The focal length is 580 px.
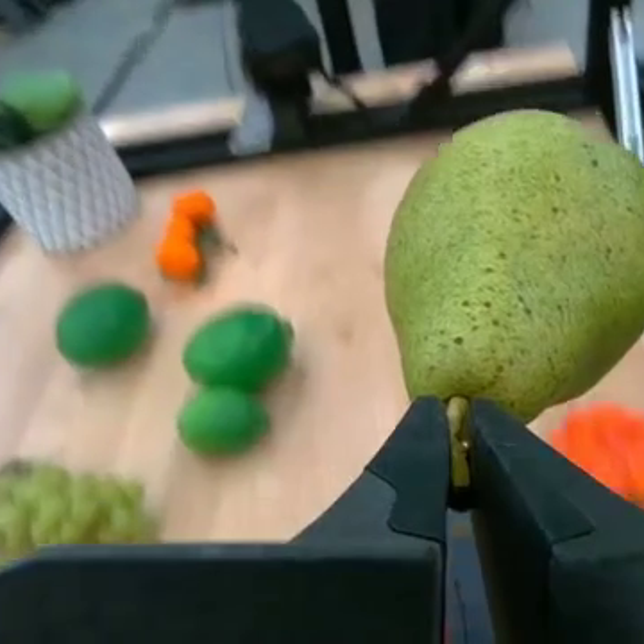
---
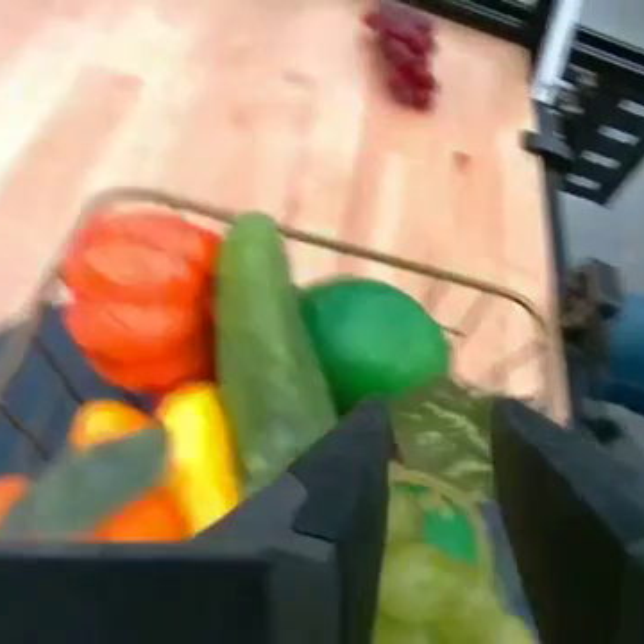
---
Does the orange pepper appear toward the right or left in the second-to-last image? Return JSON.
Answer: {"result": "right"}
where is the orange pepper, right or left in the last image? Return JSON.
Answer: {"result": "left"}
